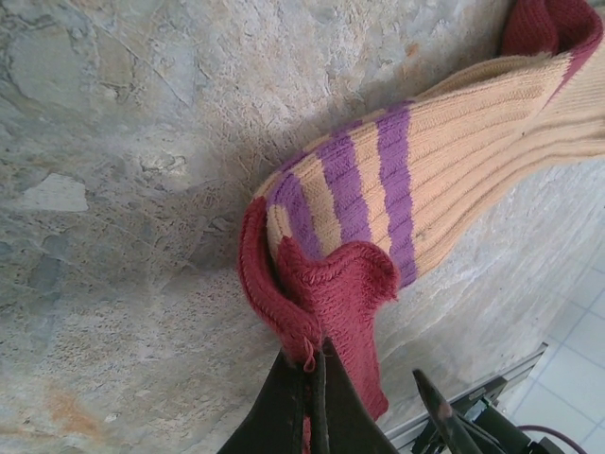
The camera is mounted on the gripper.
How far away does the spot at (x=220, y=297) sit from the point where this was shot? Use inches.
4.6 inches
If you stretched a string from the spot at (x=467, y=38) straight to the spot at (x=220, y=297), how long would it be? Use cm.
12.2 centimetres
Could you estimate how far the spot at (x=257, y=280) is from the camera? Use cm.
8.4 centimetres
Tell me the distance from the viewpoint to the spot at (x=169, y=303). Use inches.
4.1 inches
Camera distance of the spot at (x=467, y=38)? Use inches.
5.1 inches
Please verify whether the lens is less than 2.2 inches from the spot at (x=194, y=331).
no
